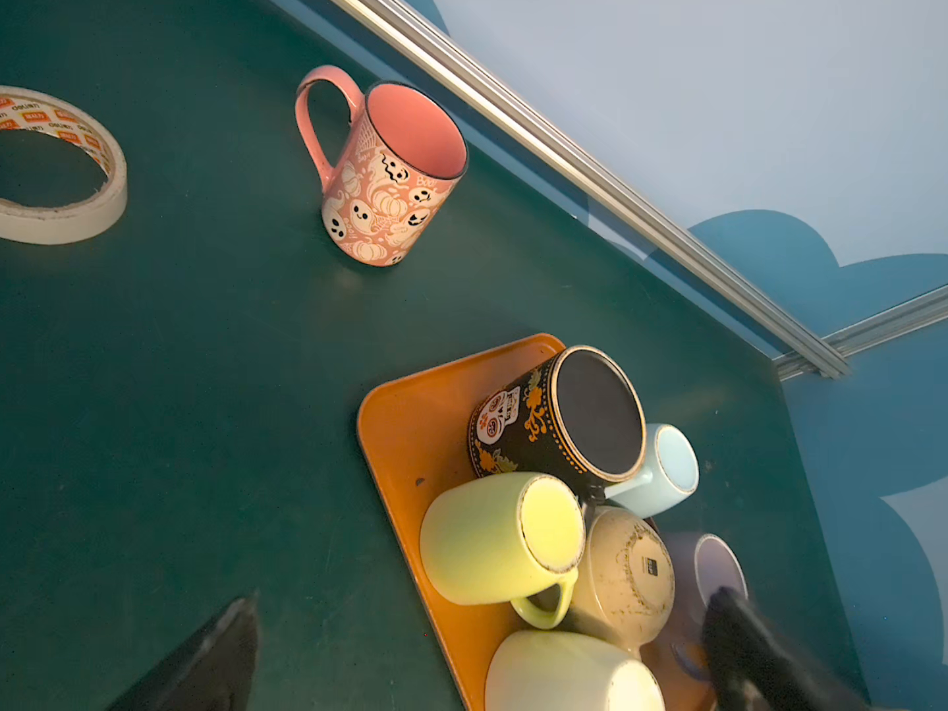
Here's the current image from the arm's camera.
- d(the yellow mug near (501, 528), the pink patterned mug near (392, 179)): 23.9 centimeters
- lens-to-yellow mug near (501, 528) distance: 26.8 centimeters
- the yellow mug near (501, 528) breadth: 10.9 centimeters
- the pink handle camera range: 31.3 centimeters
